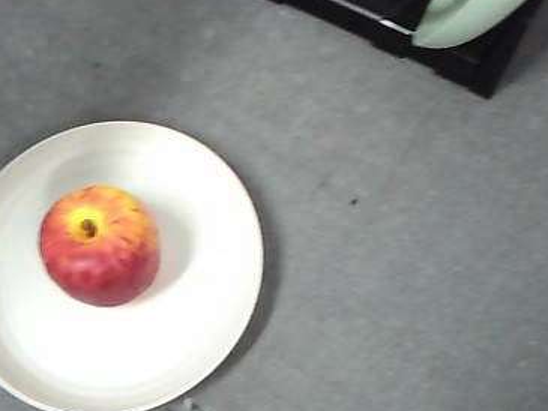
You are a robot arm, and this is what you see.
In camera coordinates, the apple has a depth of 391 millimetres.
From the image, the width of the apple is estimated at 70 millimetres.
